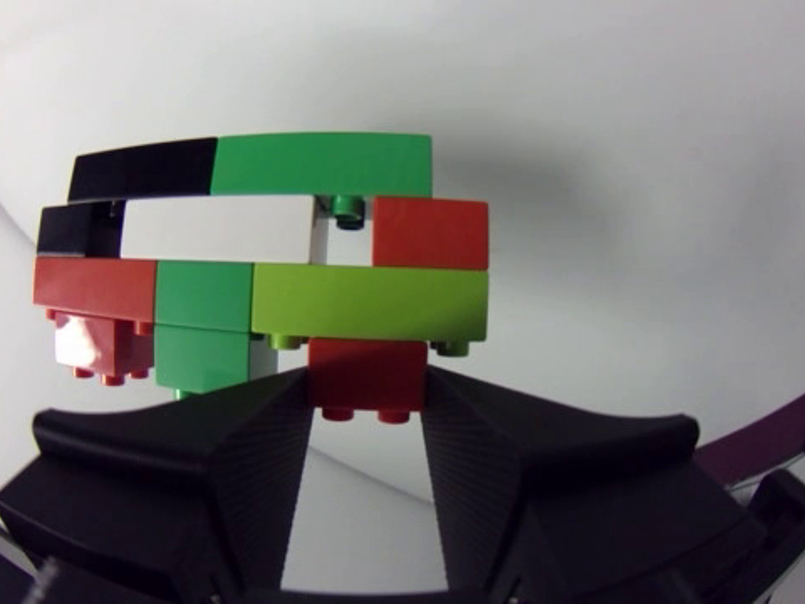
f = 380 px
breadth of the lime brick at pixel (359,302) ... 0.018 m
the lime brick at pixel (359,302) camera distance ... 0.100 m
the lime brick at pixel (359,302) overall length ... 0.063 m
